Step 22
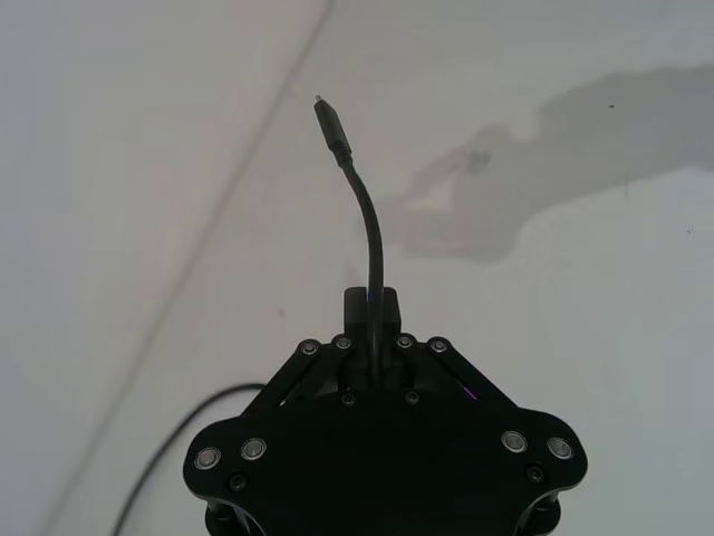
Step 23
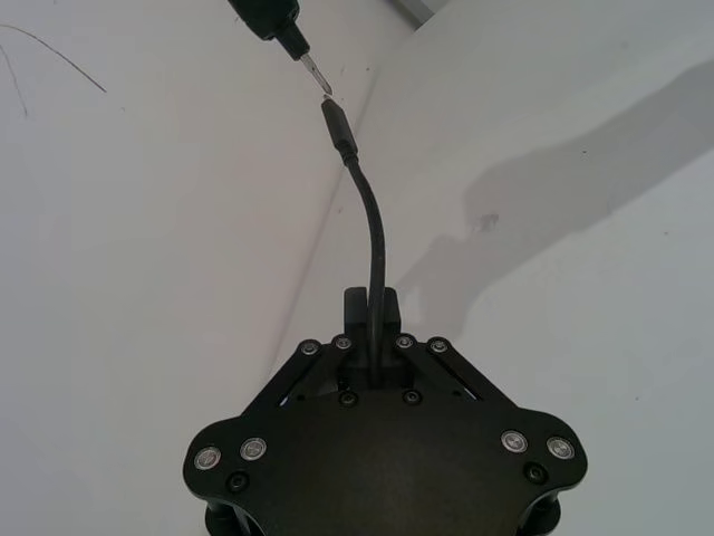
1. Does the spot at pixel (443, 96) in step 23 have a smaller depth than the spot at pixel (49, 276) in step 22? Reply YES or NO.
NO.
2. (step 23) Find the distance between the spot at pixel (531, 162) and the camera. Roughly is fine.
About 17 inches.
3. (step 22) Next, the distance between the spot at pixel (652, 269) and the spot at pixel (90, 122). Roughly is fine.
About 17 inches.
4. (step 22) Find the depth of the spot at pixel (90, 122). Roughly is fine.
About 15 inches.
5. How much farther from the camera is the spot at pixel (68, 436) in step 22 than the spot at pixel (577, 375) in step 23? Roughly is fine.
4 inches.
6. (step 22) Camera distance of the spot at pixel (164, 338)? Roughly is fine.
About 14 inches.
